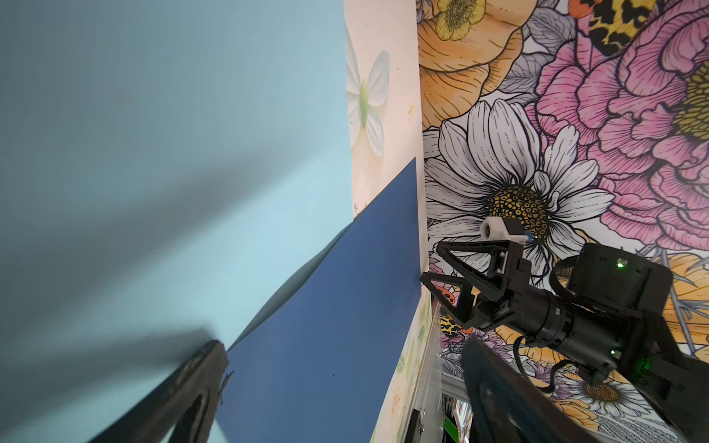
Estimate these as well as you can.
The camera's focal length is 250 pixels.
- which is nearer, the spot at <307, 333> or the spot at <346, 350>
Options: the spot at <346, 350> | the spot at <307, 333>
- the spot at <307, 333>
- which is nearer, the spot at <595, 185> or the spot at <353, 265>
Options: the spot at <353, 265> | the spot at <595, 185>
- the spot at <353, 265>
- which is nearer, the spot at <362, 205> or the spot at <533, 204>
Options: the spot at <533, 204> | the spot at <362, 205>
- the spot at <362, 205>
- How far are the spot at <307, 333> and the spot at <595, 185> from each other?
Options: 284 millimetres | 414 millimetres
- 414 millimetres
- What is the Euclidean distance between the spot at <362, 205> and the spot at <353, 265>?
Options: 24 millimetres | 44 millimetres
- 44 millimetres
